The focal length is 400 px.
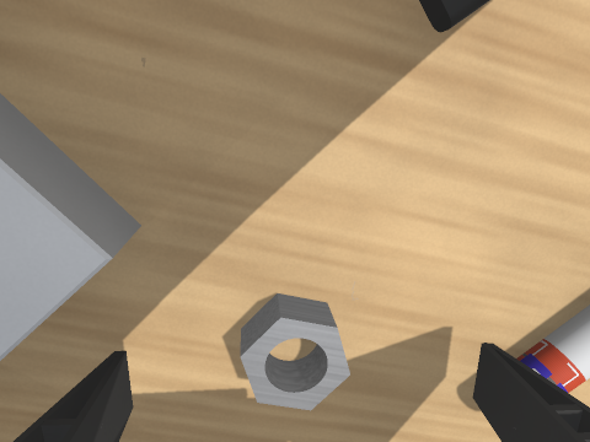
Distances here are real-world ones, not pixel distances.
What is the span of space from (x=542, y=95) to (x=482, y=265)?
0.157 feet

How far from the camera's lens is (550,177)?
0.110 m

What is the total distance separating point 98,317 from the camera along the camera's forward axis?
0.107 meters

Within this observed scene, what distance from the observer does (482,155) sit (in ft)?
0.349

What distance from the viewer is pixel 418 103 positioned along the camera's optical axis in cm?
10.1

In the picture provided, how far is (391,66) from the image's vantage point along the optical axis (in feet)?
0.319

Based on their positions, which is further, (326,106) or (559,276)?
(559,276)

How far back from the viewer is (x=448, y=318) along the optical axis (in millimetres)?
120

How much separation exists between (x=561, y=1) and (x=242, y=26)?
0.077 meters

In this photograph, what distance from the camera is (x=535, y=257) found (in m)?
0.117

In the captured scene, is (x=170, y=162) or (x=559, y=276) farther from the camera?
(x=559, y=276)

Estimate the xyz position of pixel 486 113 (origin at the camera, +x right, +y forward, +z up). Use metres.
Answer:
(0.049, 0.103, 0.028)

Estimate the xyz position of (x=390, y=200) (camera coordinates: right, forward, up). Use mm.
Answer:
(25, 107, 5)

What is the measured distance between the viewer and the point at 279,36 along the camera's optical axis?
0.303ft

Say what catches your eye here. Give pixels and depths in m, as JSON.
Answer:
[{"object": "nut", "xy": [302, 372], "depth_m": 0.112}]

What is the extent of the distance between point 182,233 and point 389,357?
72 mm

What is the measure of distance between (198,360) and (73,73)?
0.268ft
